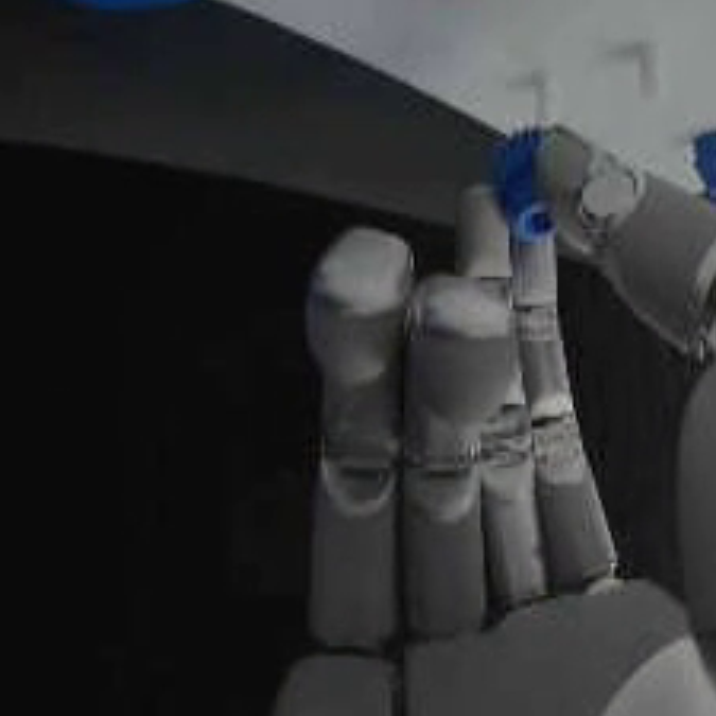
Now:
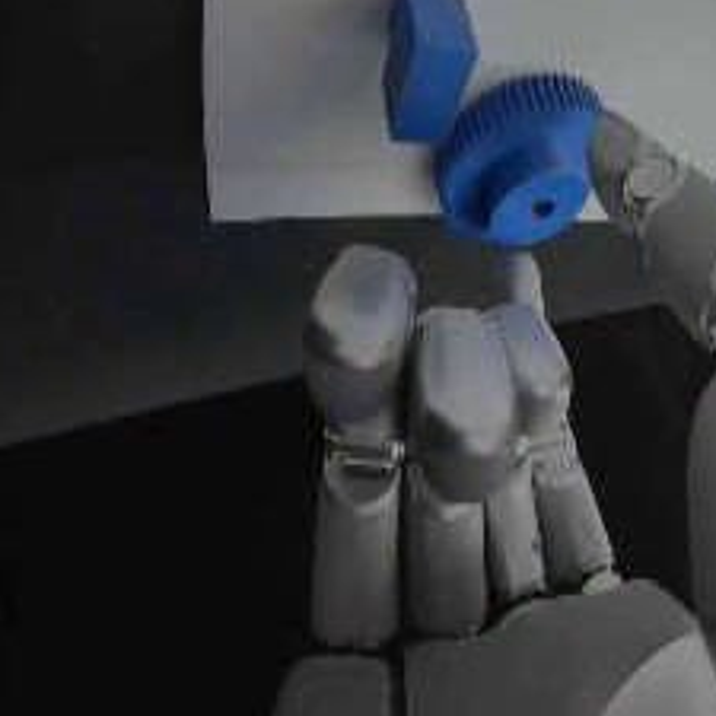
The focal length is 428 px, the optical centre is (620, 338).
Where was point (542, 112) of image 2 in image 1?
moved
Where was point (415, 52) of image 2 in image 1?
moved
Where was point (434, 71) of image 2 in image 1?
moved
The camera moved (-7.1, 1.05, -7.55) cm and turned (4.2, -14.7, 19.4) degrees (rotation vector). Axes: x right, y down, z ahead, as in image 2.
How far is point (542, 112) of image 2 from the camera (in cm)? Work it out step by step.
In image 1: it moved, so can't triangulate
Depth by eye: about 11.1 cm
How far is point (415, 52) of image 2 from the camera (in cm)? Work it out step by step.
In image 1: it moved, so can't triangulate
Depth by eye: about 6.1 cm
